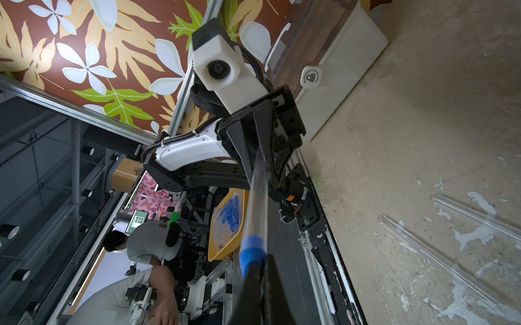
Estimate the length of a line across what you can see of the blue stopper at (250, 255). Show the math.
Physical size ≈ 1.4 cm
Edge pixels: (239, 257), (265, 253)
Apparent size = sqrt((265 - 239)^2 + (257 - 253)^2) = 26 px
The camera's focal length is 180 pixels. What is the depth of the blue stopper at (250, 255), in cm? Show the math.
Distance = focal length * physical size / apparent size = 180 * 1.4 / 26 = 9.7 cm
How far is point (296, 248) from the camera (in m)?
0.486
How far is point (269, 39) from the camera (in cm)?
56.2
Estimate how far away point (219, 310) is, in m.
0.763
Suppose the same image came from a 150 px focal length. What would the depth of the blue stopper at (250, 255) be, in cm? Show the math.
Distance = focal length * physical size / apparent size = 150 * 1.4 / 26 = 8.1 cm
